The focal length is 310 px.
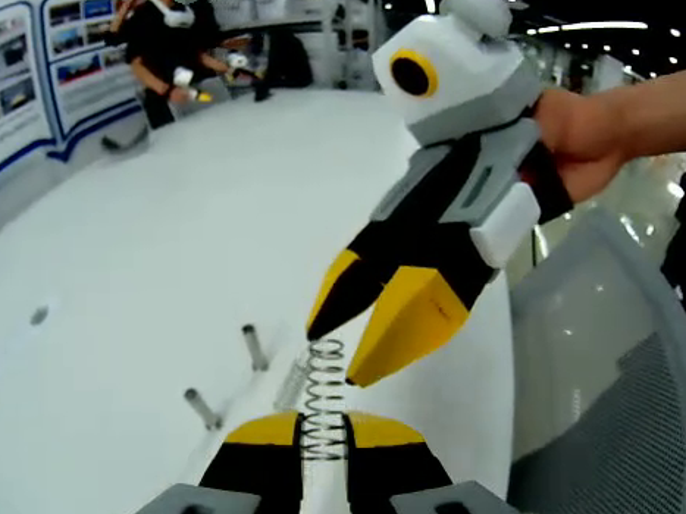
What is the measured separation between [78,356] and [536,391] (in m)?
0.51

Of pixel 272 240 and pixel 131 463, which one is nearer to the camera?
pixel 131 463

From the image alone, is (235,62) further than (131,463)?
Yes

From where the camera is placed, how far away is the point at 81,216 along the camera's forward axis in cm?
49.7

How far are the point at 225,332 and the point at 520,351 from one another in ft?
1.07

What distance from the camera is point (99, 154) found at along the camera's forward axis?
66.04 inches

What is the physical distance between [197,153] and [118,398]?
2.225 ft

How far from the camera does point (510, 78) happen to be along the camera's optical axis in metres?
0.11

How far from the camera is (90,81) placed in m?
1.37

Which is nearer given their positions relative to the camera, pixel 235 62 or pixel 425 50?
pixel 425 50

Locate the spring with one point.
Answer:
(323, 394)

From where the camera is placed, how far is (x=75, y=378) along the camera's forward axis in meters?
0.23

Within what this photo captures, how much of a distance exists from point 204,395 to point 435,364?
217mm

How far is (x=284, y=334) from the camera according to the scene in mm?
303

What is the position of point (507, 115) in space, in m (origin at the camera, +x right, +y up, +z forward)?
(0.074, 0.063, 0.115)

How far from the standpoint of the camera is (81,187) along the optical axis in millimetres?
631

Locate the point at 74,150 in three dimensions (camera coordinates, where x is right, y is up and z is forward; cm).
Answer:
(-181.0, 76.2, 145.0)

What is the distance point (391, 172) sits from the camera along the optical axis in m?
0.62
